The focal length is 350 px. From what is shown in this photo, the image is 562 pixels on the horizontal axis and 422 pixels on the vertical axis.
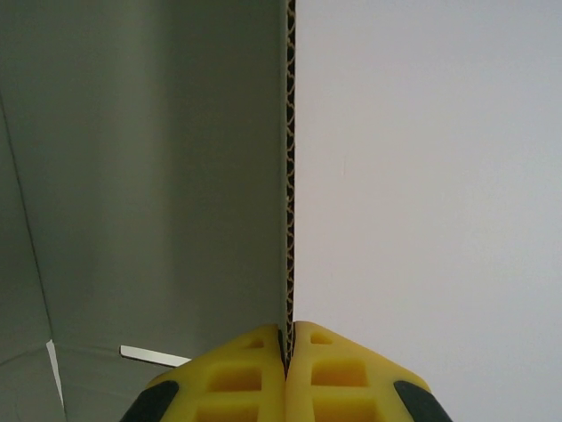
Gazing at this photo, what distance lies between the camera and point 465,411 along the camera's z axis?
0.467 meters

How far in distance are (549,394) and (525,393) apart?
0.026 metres

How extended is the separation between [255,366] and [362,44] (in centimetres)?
41.8

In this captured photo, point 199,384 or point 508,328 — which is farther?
point 508,328

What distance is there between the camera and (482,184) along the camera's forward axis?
0.402m

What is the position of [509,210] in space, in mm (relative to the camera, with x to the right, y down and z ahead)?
(267, 0, 402)

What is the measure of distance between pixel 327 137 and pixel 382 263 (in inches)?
6.94

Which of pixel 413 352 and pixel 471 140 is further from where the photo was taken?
pixel 413 352

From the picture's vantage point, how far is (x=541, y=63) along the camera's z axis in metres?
0.364

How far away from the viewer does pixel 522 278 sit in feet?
1.361

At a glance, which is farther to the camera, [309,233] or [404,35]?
[309,233]

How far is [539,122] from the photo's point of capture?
375mm

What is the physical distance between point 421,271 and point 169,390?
0.429 m

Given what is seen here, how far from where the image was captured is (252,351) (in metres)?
0.076

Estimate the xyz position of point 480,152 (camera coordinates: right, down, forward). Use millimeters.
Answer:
(230, -67, 396)

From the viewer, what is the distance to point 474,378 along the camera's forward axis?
0.455 meters

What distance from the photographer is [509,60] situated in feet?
1.213

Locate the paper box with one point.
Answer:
(156, 176)
